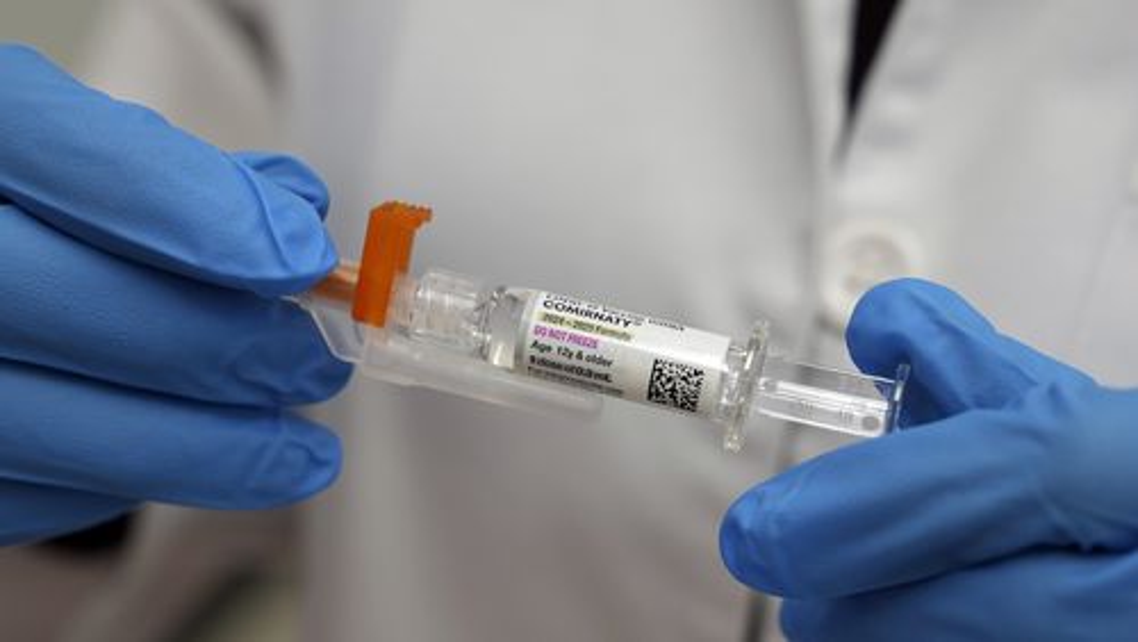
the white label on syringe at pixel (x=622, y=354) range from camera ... 11.4 inches
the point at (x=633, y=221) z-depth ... 13.6 inches
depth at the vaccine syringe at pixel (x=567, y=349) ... 11.5 inches
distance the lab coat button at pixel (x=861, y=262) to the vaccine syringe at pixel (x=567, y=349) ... 2.5 inches
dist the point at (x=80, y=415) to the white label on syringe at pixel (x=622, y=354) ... 3.5 inches
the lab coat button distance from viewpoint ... 12.9 inches
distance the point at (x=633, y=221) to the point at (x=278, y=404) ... 2.8 inches
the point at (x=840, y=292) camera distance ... 12.8 inches
